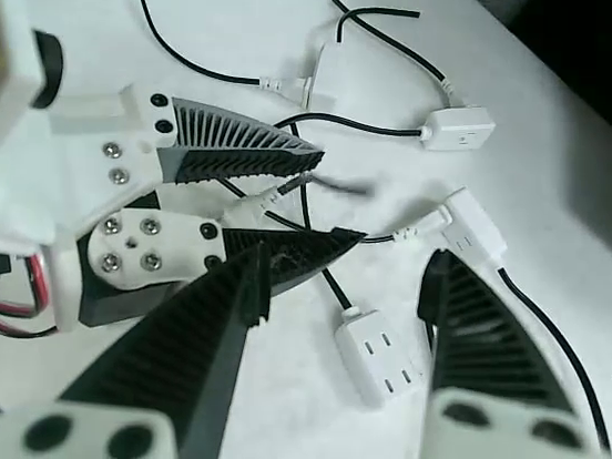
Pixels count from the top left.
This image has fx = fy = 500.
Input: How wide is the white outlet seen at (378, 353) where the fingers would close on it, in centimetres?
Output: 3
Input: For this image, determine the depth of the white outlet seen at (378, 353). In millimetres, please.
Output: 290
